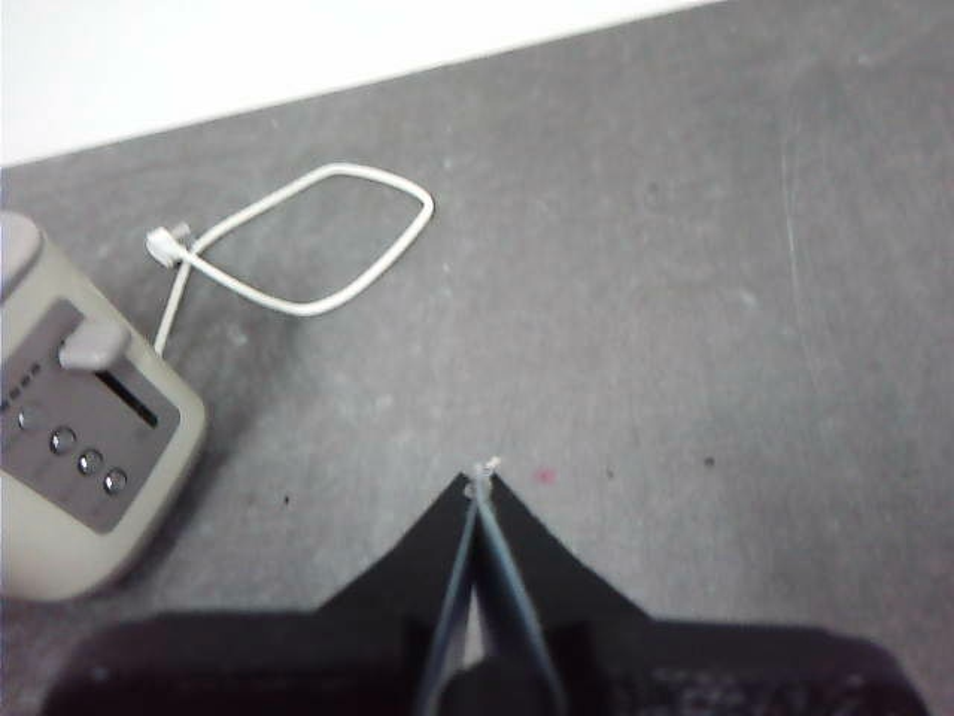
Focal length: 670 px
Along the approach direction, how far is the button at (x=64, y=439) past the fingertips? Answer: 18.4 centimetres
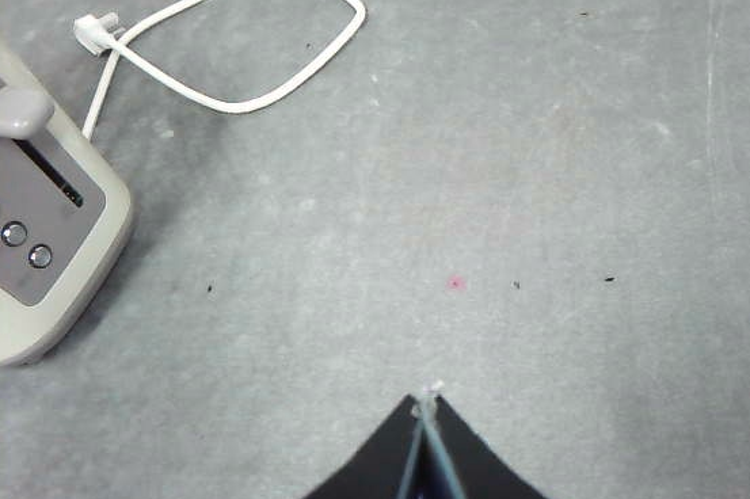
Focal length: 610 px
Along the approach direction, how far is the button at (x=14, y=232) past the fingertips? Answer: 19.7 centimetres
